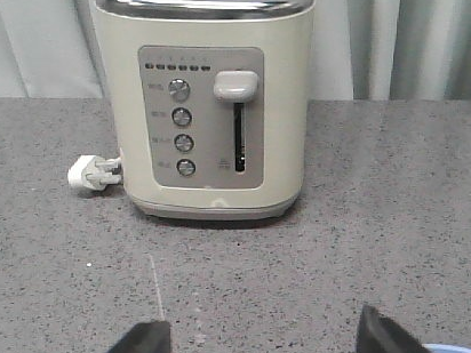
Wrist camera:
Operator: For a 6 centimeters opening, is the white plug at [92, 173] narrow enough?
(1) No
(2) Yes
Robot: 2
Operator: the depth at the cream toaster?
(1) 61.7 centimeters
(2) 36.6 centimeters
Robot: 2
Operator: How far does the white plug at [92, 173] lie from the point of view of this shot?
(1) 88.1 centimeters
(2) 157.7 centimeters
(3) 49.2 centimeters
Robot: 3
